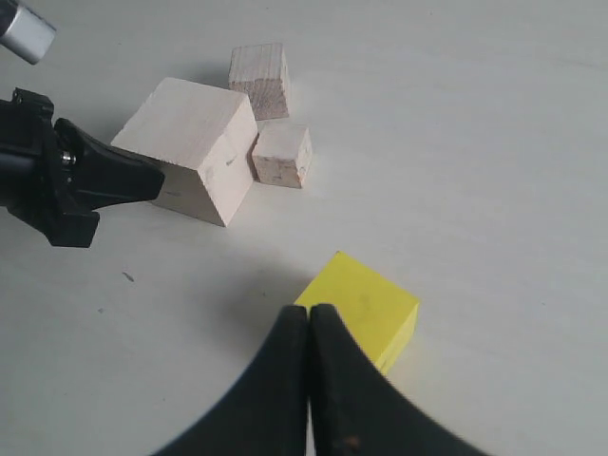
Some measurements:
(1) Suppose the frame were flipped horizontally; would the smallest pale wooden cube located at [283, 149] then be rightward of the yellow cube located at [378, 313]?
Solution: Yes.
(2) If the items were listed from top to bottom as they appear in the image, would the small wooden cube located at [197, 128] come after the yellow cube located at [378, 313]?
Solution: No.
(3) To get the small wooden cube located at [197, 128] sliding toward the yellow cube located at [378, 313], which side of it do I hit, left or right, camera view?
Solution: Left.
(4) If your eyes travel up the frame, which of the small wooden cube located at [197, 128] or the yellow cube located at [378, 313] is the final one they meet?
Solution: The small wooden cube.
